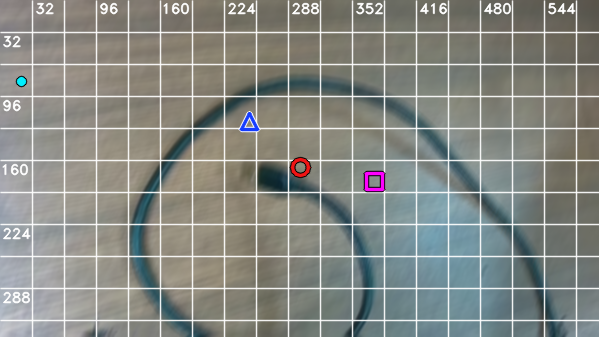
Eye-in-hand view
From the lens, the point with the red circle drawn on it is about 308 mm away.
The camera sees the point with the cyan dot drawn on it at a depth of 265 mm.
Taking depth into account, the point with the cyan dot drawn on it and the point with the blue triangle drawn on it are 120 mm apart.
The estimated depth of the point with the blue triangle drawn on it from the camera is 301 mm.
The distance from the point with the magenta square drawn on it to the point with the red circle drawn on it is 53 mm.
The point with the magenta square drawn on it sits 324 mm from the camera.
